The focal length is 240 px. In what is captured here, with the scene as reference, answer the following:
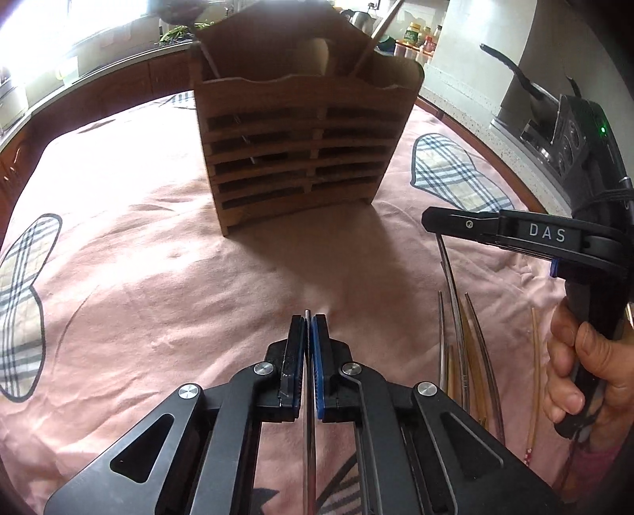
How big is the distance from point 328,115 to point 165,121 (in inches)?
11.40

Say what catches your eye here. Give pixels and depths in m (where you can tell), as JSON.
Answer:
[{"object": "metal chopstick", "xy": [308, 416]}, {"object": "wooden holder", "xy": [301, 155], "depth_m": 0.148}]

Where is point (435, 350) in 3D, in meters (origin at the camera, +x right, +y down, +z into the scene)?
(0.091, 0.063, 0.145)

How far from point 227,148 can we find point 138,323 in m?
0.123

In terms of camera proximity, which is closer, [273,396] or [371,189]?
[273,396]

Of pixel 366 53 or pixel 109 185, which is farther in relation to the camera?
pixel 109 185

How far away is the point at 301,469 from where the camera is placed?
3.85 inches

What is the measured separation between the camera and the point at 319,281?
0.166 m

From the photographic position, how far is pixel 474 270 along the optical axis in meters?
0.190

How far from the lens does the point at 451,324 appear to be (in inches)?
6.16

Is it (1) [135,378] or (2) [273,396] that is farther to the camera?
(1) [135,378]

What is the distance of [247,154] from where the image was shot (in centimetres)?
13.2

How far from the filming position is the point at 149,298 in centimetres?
14.0

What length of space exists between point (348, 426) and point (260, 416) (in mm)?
78

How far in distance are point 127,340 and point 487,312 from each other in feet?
0.907

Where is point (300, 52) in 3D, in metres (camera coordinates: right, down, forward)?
(-0.003, -0.129, 0.111)

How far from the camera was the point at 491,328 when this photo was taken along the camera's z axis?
0.514 feet

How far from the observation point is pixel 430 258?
191 millimetres
